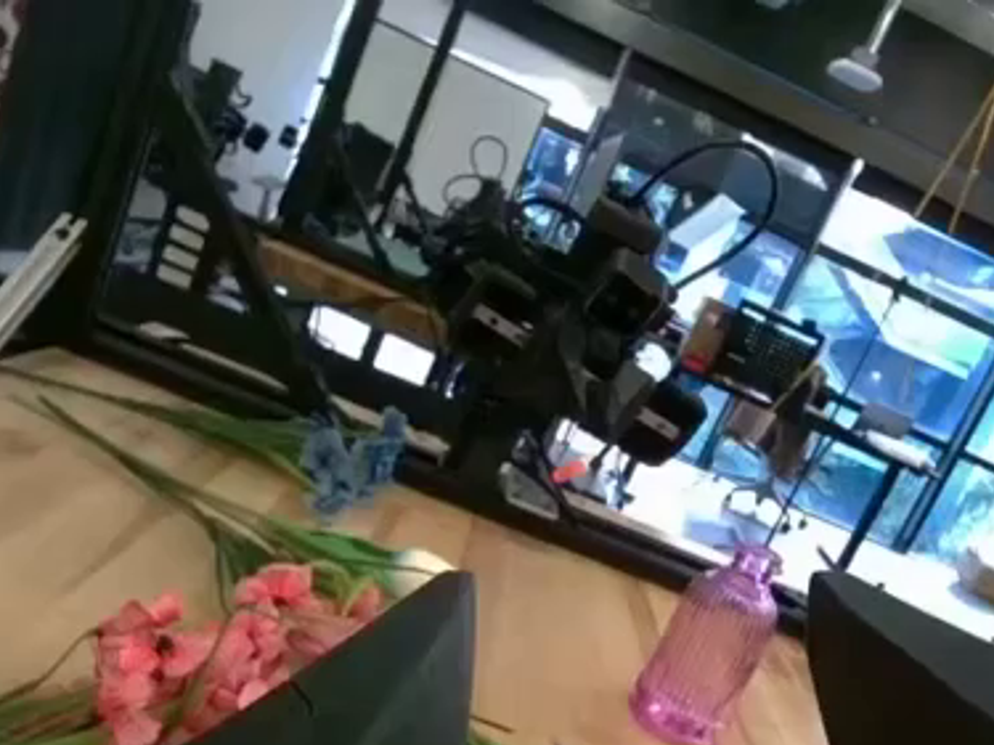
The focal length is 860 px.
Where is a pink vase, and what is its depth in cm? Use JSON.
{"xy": [695, 677], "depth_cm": 52.1}
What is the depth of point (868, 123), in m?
4.32
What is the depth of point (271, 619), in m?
0.38
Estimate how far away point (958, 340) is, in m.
4.59
